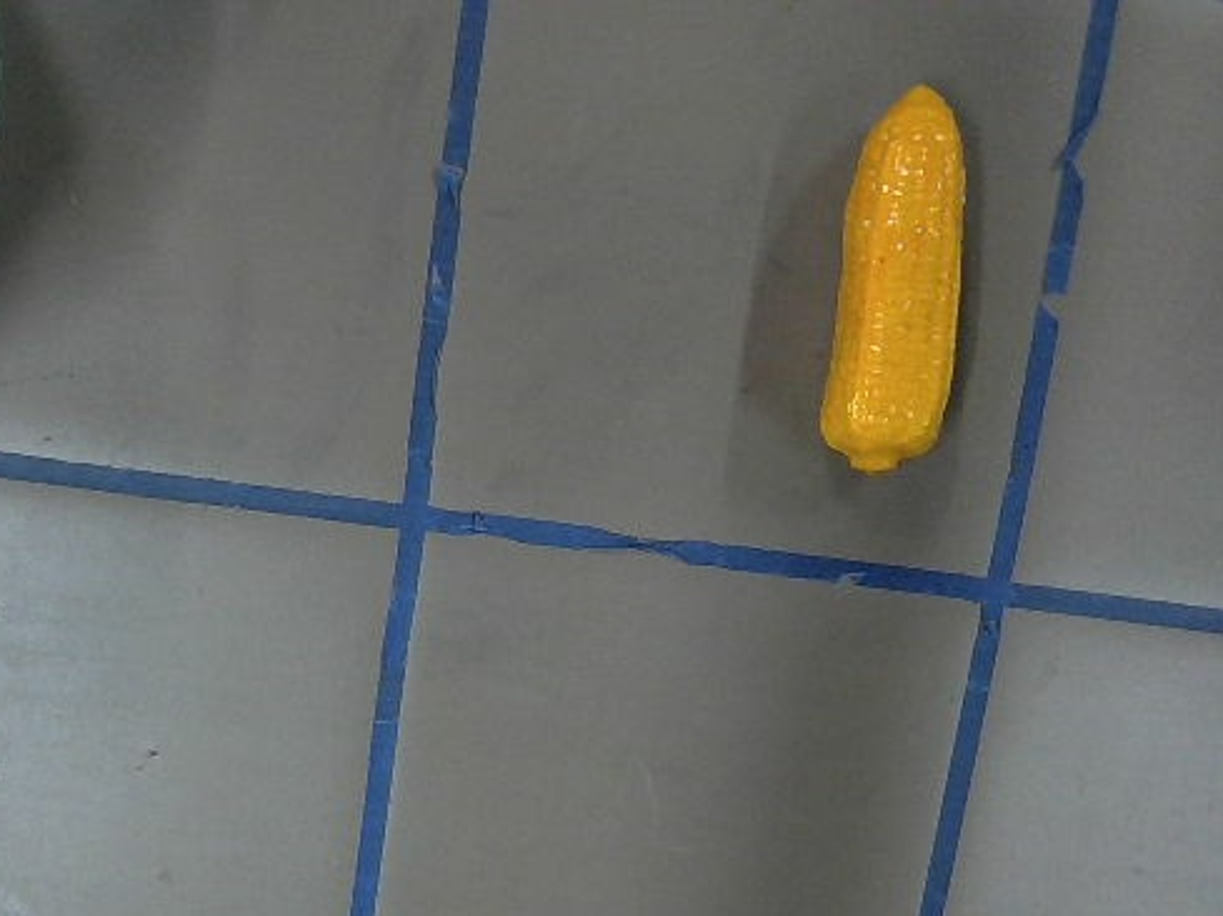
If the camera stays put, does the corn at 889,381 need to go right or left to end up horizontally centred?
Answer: left
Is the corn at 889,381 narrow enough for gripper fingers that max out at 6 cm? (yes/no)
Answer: yes
